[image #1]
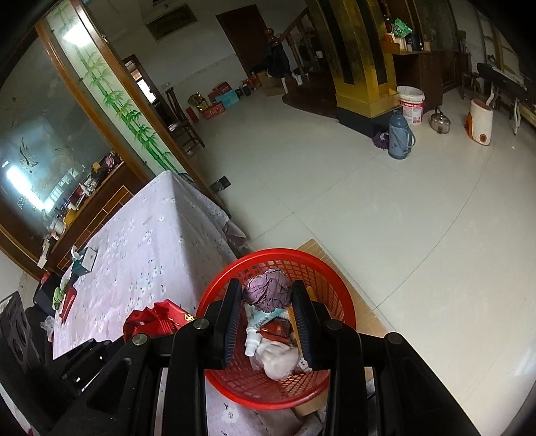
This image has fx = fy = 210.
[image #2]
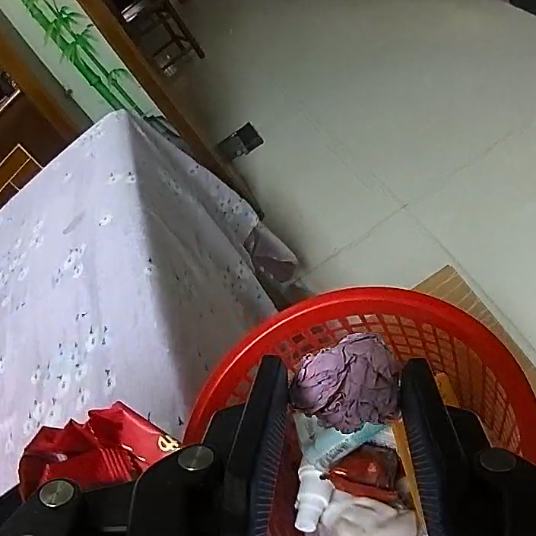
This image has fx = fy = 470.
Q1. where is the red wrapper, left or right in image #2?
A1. Left.

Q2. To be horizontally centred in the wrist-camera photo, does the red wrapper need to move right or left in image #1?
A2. Right.

